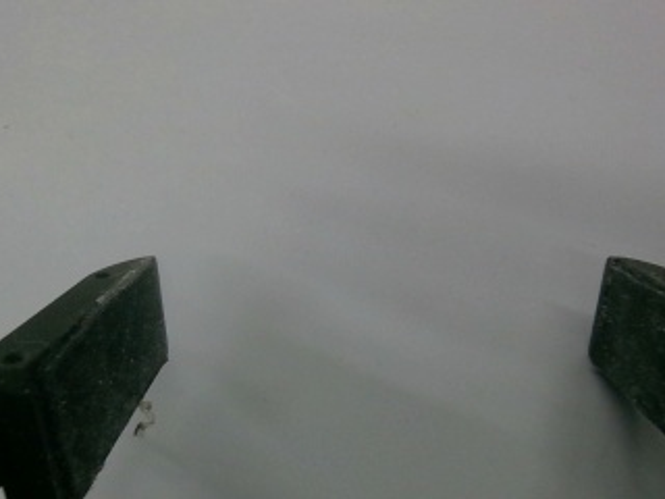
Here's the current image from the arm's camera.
Operator: Depth to point (545, 119), please. Report lengths in centimetres. Answer in JSON.
Robot: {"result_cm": 13.4}
Operator: How far does the camera sit from point (250, 408)? Report lengths in centimetres. Answer in JSON.
Robot: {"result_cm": 10.8}
Operator: How far is point (470, 423) located from point (250, 408)? Report lengths in centimetres. Answer in JSON.
Robot: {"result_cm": 5.1}
Operator: Which is nearest the camera out of point (21, 229) and point (462, 412)? Answer in JSON.
Robot: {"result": "point (462, 412)"}
Operator: What's the camera depth reading for point (522, 119)? Report lengths in centimetres. Answer in JSON.
Robot: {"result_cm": 13.5}
